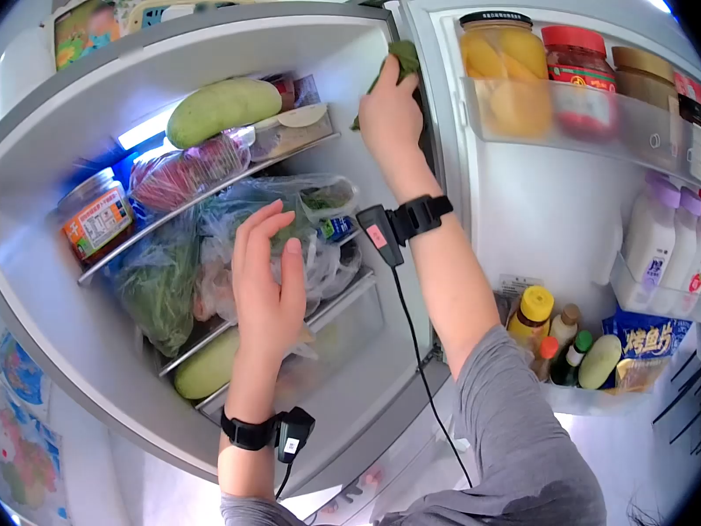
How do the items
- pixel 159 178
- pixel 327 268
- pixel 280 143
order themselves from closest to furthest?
1. pixel 159 178
2. pixel 280 143
3. pixel 327 268

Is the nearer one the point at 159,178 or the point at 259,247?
the point at 259,247

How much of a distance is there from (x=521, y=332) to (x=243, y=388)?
0.387 m

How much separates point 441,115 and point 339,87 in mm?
215

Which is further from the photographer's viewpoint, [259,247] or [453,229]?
[453,229]

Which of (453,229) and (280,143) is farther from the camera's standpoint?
(280,143)

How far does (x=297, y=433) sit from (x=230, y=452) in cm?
7.6

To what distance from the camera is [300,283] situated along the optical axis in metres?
0.235

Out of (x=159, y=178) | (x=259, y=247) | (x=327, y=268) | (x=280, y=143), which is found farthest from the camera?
(x=327, y=268)

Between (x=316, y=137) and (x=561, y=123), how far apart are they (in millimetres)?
331

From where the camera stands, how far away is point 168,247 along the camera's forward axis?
30.8 centimetres

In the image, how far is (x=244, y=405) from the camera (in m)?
0.216

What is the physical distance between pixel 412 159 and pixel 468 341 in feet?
0.634

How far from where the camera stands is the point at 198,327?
1.203 feet

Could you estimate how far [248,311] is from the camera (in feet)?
0.708

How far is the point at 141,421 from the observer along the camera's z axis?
21.1cm

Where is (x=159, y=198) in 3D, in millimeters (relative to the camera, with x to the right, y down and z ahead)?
(-222, -76, 252)

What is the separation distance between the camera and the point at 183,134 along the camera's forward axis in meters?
0.230

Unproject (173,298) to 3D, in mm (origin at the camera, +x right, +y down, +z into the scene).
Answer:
(-230, 46, 295)

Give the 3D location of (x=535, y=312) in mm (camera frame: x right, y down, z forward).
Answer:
(270, 71, 320)

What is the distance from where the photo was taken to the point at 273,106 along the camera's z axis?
1.023 ft

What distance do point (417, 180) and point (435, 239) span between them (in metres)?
0.062

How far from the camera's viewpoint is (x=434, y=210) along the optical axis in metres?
0.252
